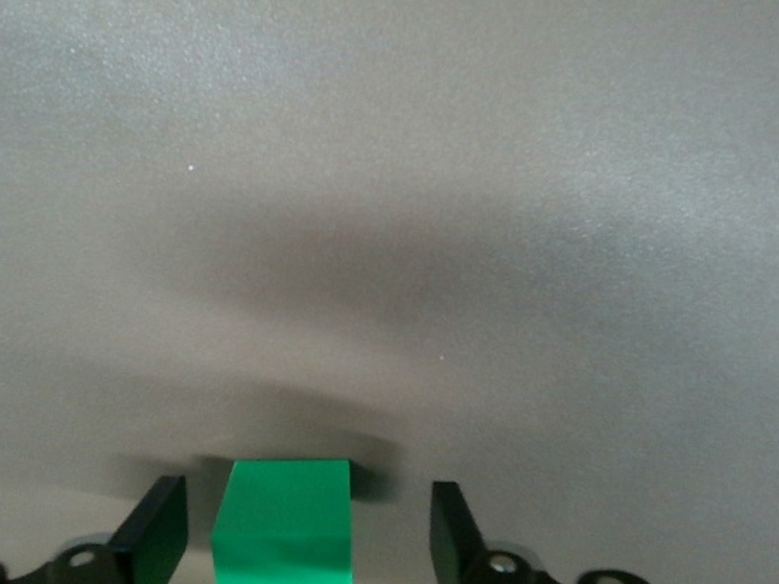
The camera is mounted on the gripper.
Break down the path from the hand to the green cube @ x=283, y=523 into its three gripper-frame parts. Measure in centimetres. Left: 0.4 cm, up: 1.6 cm, back: 3.2 cm.
